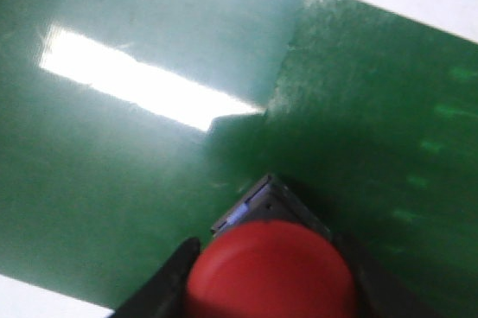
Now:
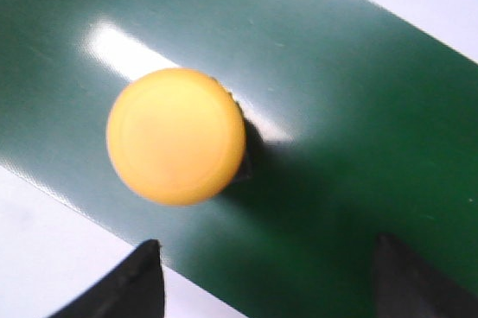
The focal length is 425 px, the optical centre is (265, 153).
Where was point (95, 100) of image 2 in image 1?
out of view
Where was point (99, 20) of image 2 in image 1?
out of view
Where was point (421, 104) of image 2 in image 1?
[309, 55]
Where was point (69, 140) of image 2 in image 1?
out of view
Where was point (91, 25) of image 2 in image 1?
out of view
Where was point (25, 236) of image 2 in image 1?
out of view
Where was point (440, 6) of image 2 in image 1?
out of view
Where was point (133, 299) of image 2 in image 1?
on the gripper
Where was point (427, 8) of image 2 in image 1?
out of view
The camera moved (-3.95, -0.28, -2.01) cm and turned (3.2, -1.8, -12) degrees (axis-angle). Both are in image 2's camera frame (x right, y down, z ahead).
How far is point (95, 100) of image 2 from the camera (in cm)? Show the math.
Match in image 1: out of view, so can't triangulate
Depth ≈ 19.1 cm
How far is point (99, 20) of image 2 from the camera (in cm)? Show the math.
Match in image 1: out of view, so can't triangulate
Depth ≈ 19.1 cm
